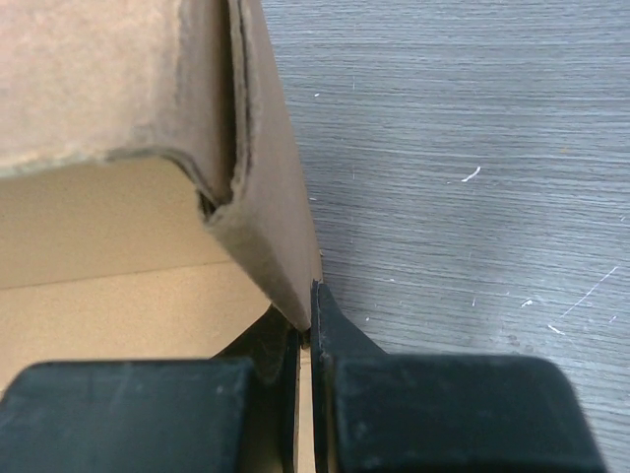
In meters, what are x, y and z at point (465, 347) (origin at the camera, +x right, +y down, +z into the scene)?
(0.081, 0.055, 0.200)

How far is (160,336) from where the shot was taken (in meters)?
0.228

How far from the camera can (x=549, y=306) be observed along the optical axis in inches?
7.64

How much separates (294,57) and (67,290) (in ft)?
0.666

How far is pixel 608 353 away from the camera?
7.33 inches

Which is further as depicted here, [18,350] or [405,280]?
[18,350]

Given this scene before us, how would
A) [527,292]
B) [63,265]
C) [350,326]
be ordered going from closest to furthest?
[350,326]
[527,292]
[63,265]

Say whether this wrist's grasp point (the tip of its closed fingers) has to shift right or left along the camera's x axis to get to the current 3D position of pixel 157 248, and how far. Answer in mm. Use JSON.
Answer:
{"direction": "left", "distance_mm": 79}

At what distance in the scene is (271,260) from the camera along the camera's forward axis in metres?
0.079

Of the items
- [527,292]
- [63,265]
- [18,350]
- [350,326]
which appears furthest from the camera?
[18,350]

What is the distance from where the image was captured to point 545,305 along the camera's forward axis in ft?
0.638

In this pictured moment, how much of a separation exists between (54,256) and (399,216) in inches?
7.47

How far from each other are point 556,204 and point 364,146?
0.106m

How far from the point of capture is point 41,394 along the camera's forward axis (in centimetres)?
3.3

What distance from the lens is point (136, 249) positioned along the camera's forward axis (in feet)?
0.679

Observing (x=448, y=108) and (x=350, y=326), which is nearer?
(x=350, y=326)

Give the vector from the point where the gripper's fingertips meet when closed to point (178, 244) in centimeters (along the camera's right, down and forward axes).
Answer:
(-6.7, -1.6, 5.5)

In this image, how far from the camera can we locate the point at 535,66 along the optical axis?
209mm

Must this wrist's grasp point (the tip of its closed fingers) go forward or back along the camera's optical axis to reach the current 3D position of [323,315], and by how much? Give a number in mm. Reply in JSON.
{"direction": "back", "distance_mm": 44}

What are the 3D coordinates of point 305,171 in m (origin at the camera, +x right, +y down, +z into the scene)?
(-0.002, -0.041, 0.231)

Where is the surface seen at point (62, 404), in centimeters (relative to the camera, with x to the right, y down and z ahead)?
(-2.1, 1.4, 3.2)

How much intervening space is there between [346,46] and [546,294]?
0.179m

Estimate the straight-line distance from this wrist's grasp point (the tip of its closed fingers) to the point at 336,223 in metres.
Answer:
0.080

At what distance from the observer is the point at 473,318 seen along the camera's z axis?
0.201 metres

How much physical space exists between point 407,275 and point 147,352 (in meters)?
0.158

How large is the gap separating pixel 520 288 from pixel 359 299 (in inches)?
3.26
